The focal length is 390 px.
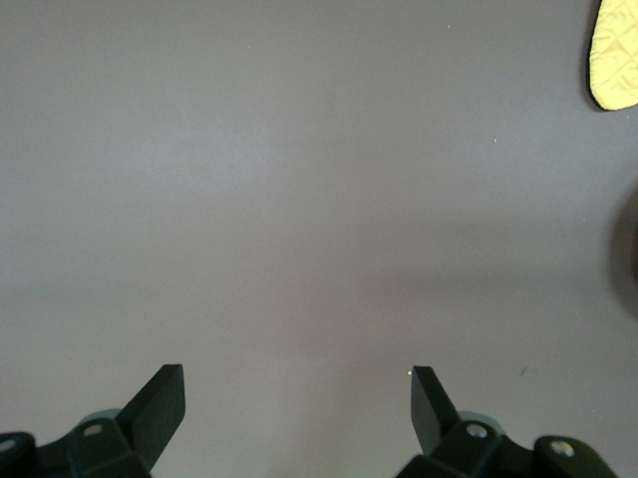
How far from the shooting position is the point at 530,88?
56.8cm

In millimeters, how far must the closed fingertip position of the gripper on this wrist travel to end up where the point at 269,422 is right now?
566

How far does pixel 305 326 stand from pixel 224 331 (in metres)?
0.135

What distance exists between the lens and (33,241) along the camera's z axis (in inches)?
24.74

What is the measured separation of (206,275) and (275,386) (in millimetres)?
222

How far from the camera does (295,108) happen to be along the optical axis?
0.582 metres

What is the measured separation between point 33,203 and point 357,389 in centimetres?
61.2

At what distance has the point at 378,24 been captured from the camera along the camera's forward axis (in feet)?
1.840

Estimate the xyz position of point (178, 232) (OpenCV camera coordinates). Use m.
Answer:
(-0.230, -0.017, 0.618)

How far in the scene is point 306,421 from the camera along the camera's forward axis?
0.663 meters

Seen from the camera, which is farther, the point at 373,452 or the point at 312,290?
the point at 373,452

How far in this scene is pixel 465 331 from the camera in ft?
2.066

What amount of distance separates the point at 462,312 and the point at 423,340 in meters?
0.078

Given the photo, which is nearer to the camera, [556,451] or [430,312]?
[556,451]

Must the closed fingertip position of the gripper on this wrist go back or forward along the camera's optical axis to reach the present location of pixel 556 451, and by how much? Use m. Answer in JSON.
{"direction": "back", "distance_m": 0.070}

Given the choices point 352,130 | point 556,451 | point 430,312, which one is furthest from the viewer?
point 430,312

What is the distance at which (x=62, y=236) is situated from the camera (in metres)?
0.626

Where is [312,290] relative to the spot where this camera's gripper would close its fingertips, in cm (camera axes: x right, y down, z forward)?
(-0.5, 1.4, 46.2)

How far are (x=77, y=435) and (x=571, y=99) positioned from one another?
69.2 cm

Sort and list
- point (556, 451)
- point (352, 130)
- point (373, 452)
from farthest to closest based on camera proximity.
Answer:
point (373, 452), point (352, 130), point (556, 451)

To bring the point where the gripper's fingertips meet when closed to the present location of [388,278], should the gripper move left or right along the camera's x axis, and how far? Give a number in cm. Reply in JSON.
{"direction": "right", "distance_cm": 11.6}

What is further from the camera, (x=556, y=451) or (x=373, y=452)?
(x=373, y=452)

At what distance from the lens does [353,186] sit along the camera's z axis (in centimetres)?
59.8

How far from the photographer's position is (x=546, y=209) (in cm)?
59.5

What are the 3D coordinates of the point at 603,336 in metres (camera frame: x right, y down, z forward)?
(0.459, 0.151, 0.624)

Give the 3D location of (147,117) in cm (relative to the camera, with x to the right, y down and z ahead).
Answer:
(-27.0, -19.5, 59.2)

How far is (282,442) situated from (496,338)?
1.334 ft
